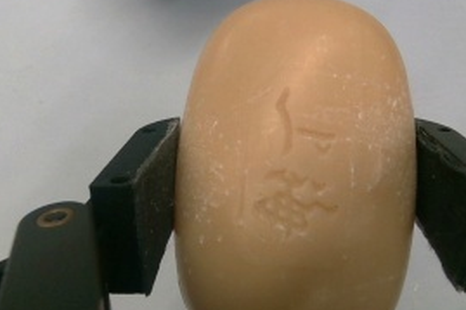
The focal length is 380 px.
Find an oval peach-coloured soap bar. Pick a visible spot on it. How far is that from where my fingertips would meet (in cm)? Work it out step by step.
Where the fingertips would meet: pixel (285, 138), depth ≈ 10.8 cm
Oval peach-coloured soap bar: pixel (297, 160), depth ≈ 7.6 cm
Ahead = object depth - fingertip depth = 7.6 - 10.8 = -3.2 cm
Right of the fingertips ≈ 0.1 cm
Down from the fingertips ≈ 0.6 cm
Total distance = √(ahead² + right² + down²) = √((-3.2)² + 0.1² + 0.6²) = 3.3 cm
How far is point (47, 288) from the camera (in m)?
0.055
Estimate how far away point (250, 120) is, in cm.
7.9
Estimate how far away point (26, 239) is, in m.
0.065
